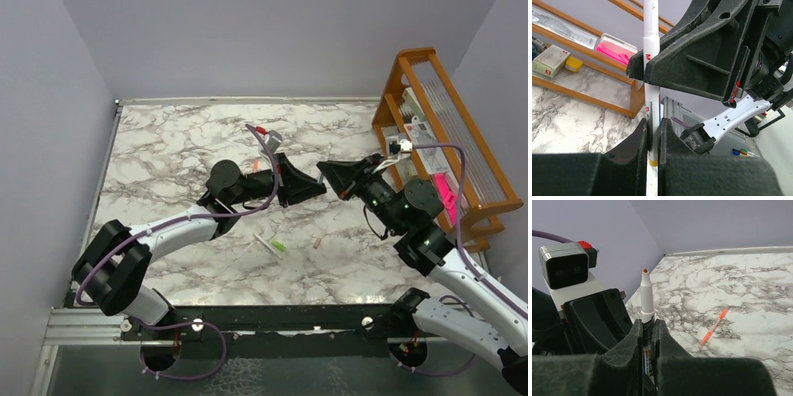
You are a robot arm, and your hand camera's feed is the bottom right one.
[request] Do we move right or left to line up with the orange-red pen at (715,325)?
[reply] Right.
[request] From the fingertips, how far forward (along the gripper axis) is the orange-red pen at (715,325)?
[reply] 18.8 centimetres.
